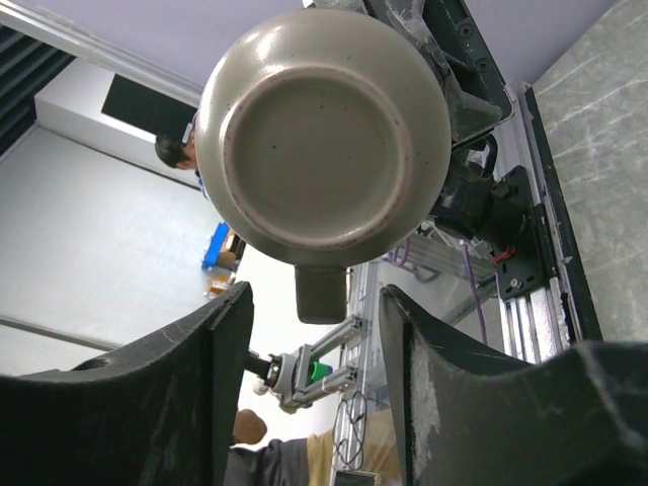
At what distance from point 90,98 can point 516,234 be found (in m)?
3.495

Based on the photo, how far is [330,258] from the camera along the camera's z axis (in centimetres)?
9.3

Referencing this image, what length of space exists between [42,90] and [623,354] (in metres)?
3.811

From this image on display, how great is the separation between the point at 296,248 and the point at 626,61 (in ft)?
1.901

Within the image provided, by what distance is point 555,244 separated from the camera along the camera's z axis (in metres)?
0.484

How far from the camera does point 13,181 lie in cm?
281.3

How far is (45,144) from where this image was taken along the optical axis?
3047 millimetres

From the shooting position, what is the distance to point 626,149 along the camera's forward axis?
1.427ft

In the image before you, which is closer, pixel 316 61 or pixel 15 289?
pixel 316 61

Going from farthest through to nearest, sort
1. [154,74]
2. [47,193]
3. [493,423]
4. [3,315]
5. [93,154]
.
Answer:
[93,154] > [47,193] > [3,315] > [154,74] > [493,423]

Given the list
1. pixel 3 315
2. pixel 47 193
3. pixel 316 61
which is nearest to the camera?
pixel 316 61

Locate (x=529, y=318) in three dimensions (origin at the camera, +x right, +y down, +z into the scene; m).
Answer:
(0.239, 0.095, 0.478)

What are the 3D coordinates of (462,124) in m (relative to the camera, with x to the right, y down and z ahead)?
(0.054, -0.048, 0.164)

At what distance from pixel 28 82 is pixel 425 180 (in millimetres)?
3874

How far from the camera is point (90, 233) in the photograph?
2839 mm

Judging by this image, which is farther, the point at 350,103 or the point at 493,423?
the point at 350,103

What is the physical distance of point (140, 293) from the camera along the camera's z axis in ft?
9.131

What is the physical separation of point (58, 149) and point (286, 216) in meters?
3.719

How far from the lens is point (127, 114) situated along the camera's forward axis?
950 mm

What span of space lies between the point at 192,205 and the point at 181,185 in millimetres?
206

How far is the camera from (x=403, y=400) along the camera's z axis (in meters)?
0.106

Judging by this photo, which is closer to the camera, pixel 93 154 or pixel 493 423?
pixel 493 423

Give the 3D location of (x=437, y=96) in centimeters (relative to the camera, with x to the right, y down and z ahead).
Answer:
(2.3, -3.1, 8.5)
